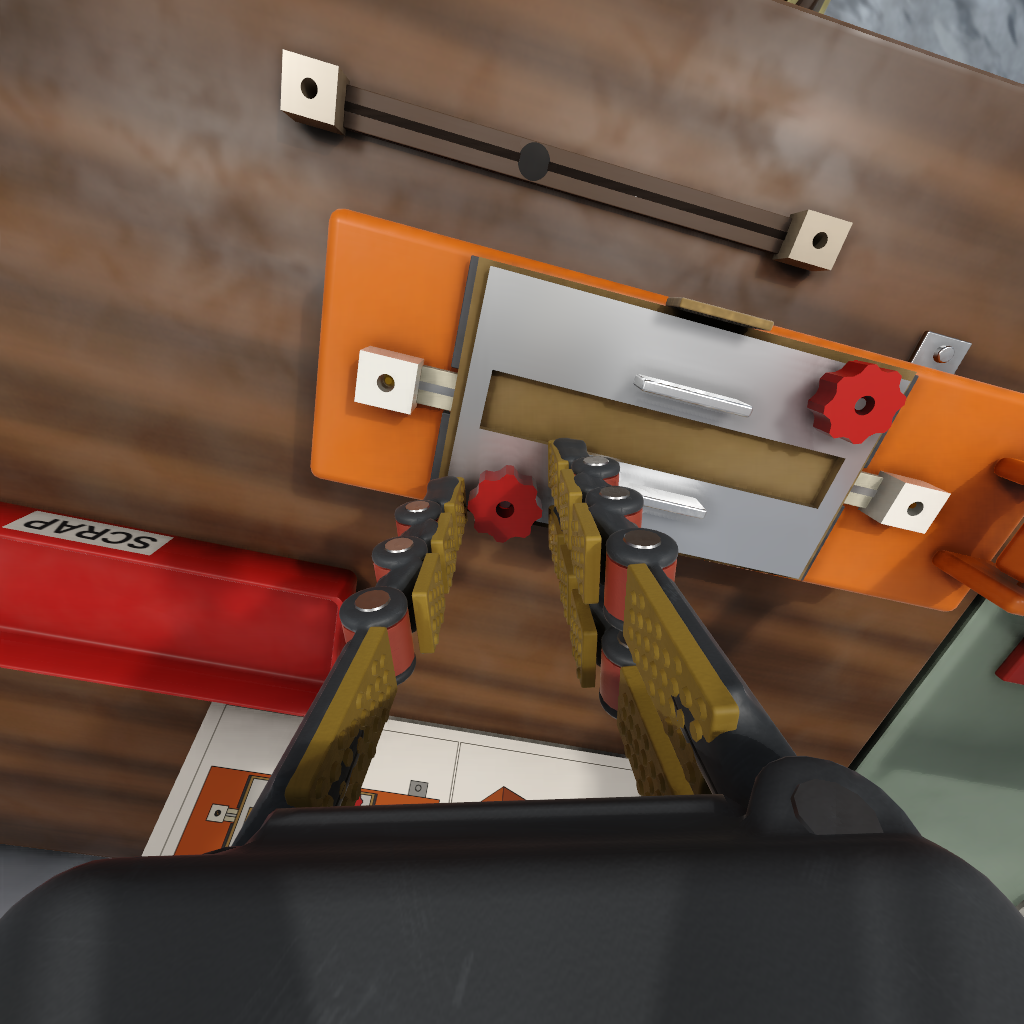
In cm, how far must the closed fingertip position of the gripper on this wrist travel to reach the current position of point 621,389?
6.3

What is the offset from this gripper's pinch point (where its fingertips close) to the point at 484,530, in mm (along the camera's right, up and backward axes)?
(-8, -4, -11)

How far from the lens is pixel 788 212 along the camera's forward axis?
8.34 inches

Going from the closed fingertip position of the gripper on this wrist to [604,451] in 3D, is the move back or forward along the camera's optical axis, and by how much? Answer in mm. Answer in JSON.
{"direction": "forward", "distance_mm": 22}

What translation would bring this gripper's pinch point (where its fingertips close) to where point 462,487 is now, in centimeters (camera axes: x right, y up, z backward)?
(-1.6, 1.2, -0.9)

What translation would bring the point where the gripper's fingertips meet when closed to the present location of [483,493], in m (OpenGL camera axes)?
(-0.008, 0.009, -0.005)

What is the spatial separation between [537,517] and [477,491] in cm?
2.4

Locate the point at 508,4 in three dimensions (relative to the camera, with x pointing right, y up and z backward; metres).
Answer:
(-0.001, 0.190, -0.183)

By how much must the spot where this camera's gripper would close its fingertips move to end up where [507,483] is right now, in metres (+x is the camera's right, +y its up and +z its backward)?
(0.000, 0.013, -0.003)

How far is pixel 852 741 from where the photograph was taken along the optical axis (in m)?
0.346

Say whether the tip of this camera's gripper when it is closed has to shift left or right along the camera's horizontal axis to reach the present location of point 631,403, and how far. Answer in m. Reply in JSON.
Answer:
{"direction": "right", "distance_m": 0.046}

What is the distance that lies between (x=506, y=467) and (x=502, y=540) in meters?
0.027

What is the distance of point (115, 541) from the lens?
0.253m

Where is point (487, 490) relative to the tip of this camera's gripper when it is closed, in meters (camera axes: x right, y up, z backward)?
(-0.007, 0.010, -0.004)

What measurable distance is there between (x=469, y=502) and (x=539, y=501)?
0.087ft

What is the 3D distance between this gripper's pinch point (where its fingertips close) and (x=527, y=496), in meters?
0.012

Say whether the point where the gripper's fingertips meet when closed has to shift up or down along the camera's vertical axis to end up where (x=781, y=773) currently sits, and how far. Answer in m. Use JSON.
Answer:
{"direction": "down", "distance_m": 0.026}

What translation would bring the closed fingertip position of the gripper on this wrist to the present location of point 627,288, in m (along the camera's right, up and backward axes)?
(0.043, 0.082, -0.006)

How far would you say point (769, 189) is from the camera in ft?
0.684

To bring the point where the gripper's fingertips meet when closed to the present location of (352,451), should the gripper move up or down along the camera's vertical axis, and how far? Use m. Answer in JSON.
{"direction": "up", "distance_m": 0.027}
